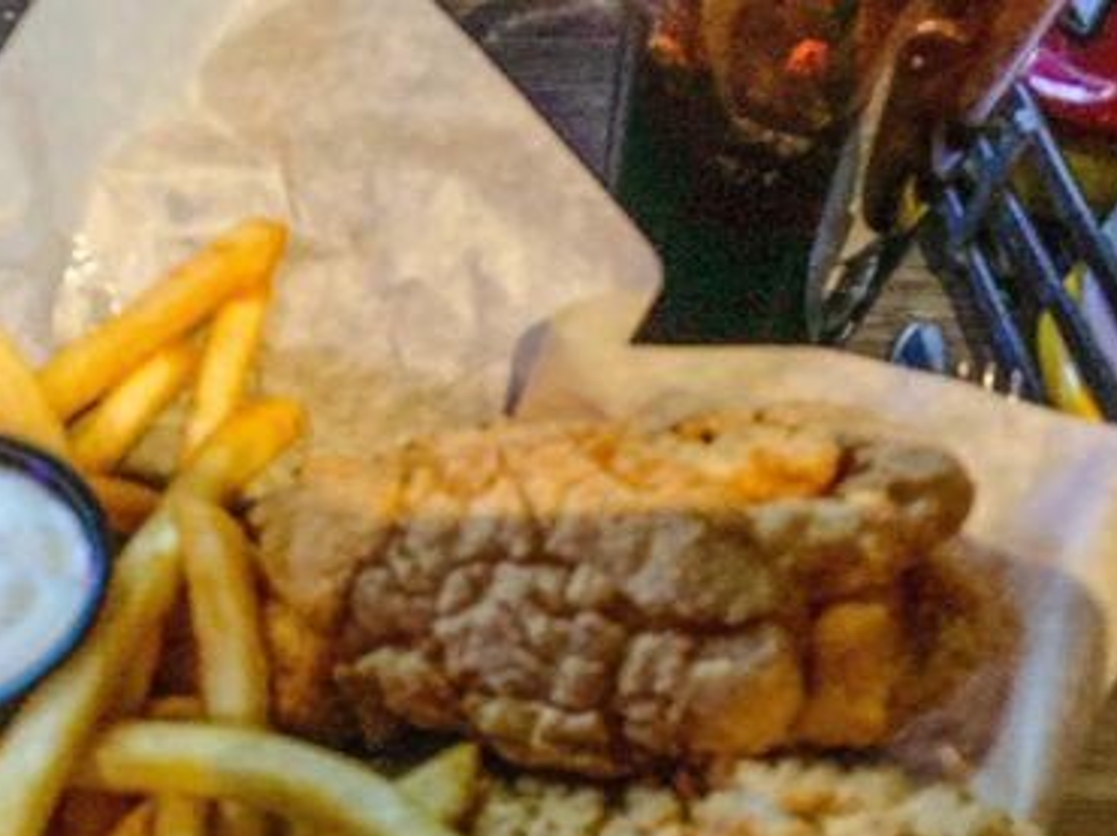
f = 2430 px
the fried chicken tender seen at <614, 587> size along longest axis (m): 0.107
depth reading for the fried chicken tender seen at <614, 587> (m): 0.385
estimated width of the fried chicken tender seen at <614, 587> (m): 0.055
